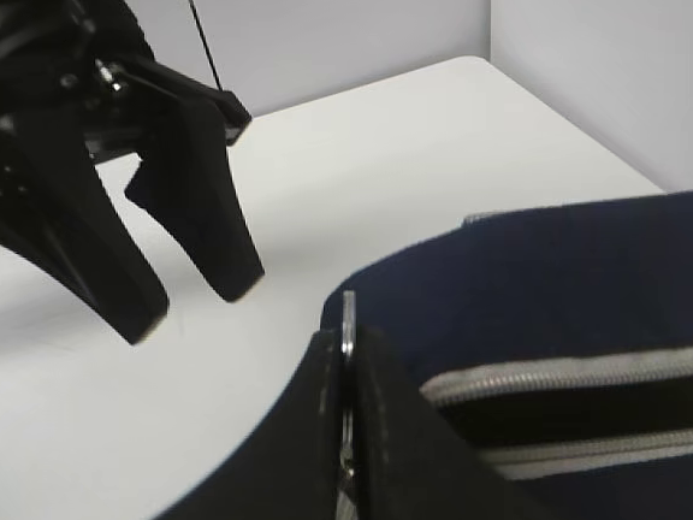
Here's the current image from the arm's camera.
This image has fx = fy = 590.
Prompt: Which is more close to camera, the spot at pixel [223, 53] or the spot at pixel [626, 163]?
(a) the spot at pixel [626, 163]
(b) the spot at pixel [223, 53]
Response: a

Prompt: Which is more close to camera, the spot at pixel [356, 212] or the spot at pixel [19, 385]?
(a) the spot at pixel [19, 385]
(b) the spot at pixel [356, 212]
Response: a

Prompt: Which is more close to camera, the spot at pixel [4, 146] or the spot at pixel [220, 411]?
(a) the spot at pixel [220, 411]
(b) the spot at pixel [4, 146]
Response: b

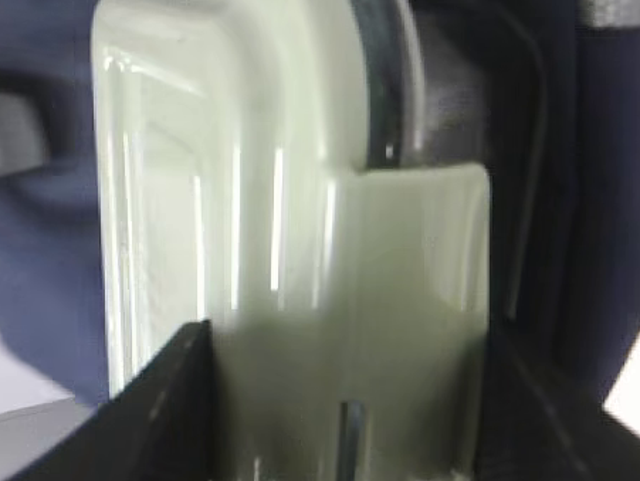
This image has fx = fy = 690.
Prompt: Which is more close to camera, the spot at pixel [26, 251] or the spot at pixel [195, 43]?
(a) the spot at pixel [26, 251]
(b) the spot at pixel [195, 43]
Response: b

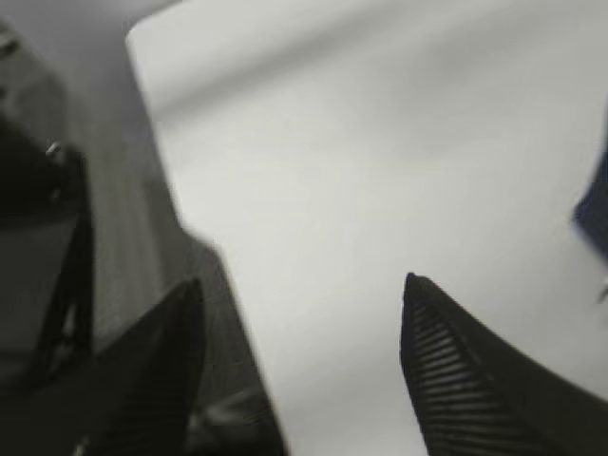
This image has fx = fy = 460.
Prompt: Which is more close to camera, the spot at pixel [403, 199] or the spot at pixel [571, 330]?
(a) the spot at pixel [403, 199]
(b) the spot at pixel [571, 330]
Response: b

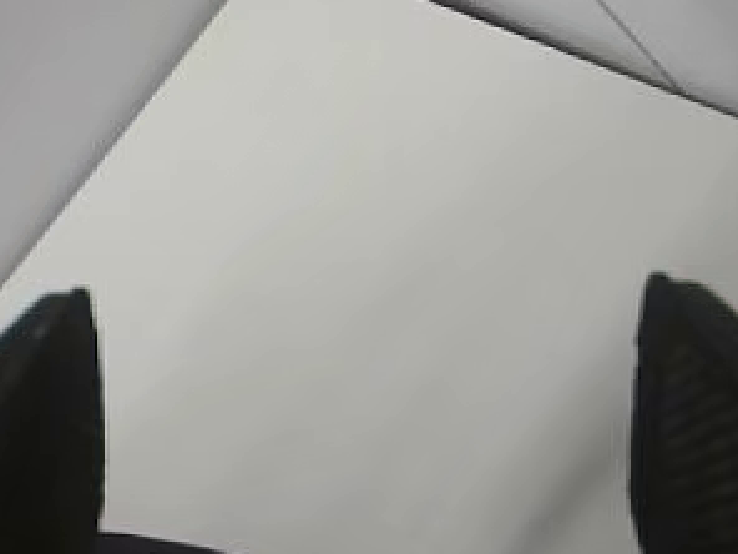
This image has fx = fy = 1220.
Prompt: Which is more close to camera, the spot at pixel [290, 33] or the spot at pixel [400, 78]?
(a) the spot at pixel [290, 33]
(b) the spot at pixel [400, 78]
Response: b

